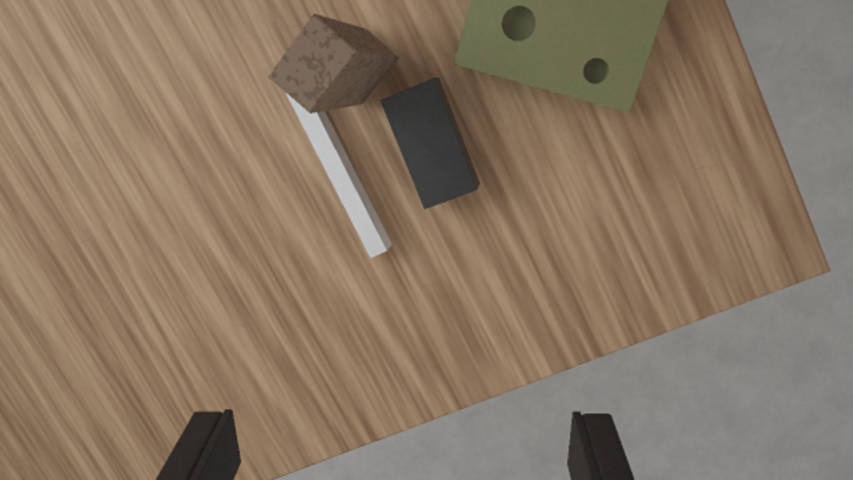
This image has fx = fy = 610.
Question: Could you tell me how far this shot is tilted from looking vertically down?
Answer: 18 degrees

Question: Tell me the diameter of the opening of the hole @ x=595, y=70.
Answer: 1.4 cm

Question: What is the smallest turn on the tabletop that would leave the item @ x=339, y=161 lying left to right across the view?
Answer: 64 degrees

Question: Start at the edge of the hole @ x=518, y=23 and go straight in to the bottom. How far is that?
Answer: 1.0 cm

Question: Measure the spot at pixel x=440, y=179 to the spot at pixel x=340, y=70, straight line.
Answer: 10.0 cm

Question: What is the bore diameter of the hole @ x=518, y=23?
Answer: 1.8 cm

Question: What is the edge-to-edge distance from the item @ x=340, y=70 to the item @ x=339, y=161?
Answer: 1.3 cm

